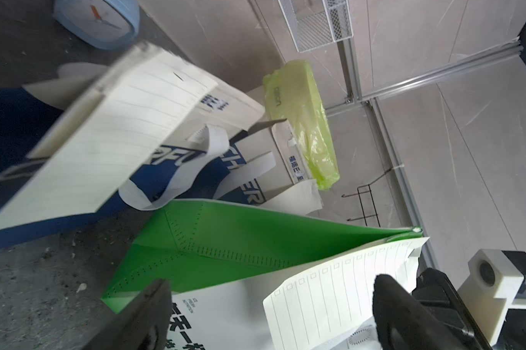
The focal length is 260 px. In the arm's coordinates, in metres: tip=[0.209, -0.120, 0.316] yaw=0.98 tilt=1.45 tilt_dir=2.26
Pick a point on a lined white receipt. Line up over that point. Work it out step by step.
Lined white receipt: pixel (319, 305)
Where the gripper would land: left of the image
Gap right in the image ~ 0.124 m
Gap up in the image ~ 0.029 m
Image right, in the arm's axes = (cos(yaw), sin(yaw)) = (cos(0.98), sin(0.98)) = (0.557, 0.830)
Image up, in the arm's axes = (-sin(yaw), cos(yaw)) = (-0.830, 0.557)
Move = gap right * image right + gap up * image up = 0.124 * (0.557, 0.830) + 0.029 * (-0.830, 0.557) = (0.045, 0.119) m
Goal = tip + move = (0.209, -0.120) + (0.045, 0.119) = (0.254, -0.001) m
Distance to move = sqrt(0.045**2 + 0.119**2) = 0.127 m
Lined up before moving (within 0.02 m)? 0.127 >= 0.02, so no
